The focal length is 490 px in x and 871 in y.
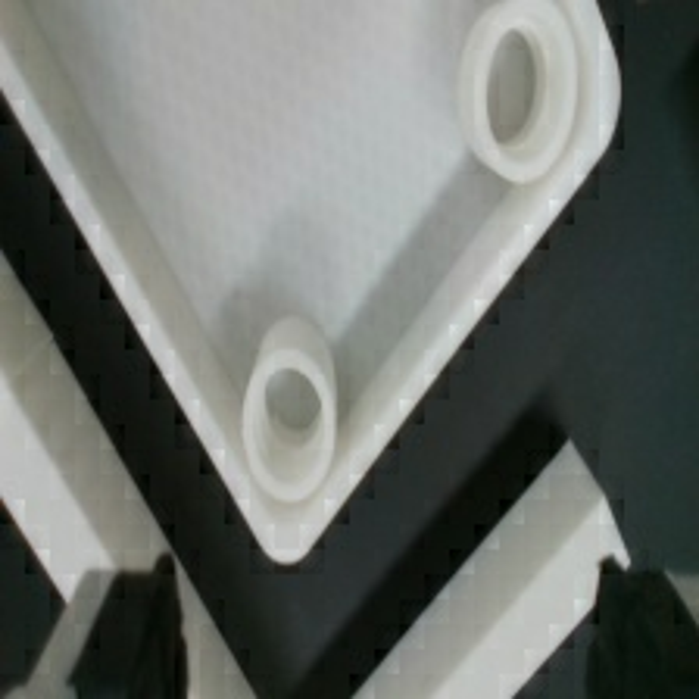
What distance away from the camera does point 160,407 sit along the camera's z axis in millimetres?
200

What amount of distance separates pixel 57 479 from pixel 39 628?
0.069m

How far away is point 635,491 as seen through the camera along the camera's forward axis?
8.56 inches

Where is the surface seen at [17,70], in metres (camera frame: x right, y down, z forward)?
(-0.104, -0.047, 0.152)

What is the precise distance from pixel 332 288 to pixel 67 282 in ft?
0.332

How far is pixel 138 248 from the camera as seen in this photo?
0.175 metres

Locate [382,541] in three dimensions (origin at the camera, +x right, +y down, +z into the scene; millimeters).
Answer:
(12, 49, 216)

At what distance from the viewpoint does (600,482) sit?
216 millimetres

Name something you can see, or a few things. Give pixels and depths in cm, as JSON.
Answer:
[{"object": "tabletop panel", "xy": [282, 219], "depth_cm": 18.7}]

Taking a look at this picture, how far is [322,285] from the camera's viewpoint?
7.56 inches

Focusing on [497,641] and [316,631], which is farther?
[316,631]

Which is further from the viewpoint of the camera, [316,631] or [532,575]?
[316,631]

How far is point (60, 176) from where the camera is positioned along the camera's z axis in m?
0.158

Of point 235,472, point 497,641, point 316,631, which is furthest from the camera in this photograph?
point 316,631

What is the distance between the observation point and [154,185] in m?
0.183

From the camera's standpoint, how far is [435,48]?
17.9cm

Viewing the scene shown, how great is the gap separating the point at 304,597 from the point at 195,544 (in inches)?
1.92
